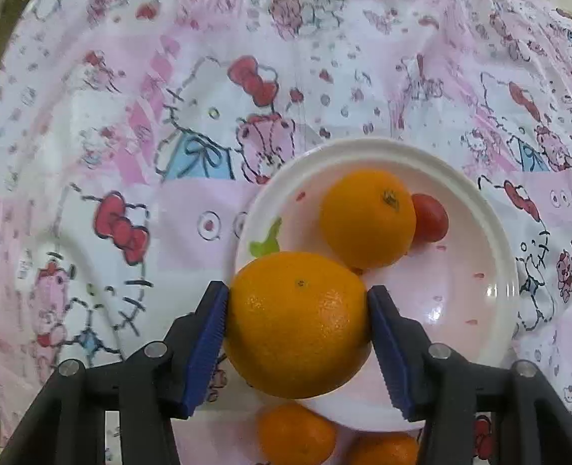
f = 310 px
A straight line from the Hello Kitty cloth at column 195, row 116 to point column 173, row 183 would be 0.06 m long.
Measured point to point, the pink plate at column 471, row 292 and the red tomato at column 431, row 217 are 0.07 m apart.
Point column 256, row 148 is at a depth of 0.22 m.
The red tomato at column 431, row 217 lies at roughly 0.20 m from the camera.
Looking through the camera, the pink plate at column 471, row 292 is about 0.20 m away.
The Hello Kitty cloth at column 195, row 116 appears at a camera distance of 0.22 m.
